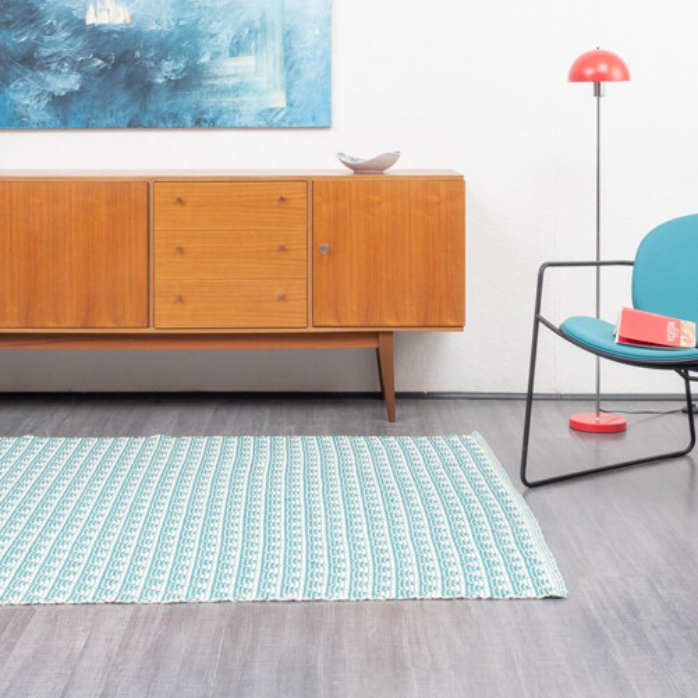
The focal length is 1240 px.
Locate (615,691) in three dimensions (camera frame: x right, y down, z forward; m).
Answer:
(0.45, 0.58, 2.14)

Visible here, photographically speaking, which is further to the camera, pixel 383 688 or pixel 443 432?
pixel 443 432

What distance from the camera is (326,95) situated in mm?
4606

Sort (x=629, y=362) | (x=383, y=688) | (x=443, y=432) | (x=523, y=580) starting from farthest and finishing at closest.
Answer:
(x=443, y=432)
(x=629, y=362)
(x=523, y=580)
(x=383, y=688)

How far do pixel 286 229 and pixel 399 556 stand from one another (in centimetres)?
169

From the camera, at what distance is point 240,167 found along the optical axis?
4.63 metres

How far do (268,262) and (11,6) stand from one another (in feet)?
4.59

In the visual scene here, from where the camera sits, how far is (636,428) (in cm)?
430

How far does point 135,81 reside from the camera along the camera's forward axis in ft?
15.0

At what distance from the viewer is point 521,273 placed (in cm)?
472

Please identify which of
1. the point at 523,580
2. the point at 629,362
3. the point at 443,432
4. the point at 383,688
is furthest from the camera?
the point at 443,432

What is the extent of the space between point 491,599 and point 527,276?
2.31 metres

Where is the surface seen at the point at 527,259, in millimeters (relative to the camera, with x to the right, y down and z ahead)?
(672, -337, 4716)

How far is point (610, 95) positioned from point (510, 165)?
45 centimetres

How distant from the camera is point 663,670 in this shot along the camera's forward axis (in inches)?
87.7

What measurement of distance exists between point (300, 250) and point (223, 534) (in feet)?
4.92

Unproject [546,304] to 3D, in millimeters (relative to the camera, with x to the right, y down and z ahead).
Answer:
(753, -171, 4772)

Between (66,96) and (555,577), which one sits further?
(66,96)

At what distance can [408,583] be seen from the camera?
2650mm

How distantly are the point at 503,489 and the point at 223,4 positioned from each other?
220 centimetres

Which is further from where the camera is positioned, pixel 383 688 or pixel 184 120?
pixel 184 120

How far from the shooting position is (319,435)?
409 cm

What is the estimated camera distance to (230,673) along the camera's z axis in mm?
2194
